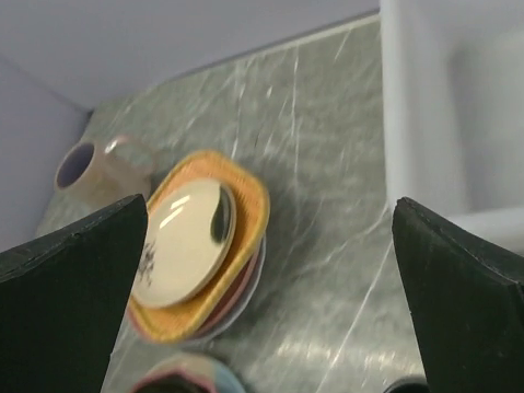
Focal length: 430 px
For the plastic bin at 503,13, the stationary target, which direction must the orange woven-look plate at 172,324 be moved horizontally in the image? right
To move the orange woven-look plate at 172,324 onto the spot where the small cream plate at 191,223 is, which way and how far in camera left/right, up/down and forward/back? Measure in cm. right: 0.7, up: 9.2, forward: 6.7
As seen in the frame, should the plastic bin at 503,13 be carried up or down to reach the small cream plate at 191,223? down
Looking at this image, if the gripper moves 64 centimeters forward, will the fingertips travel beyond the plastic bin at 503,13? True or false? true
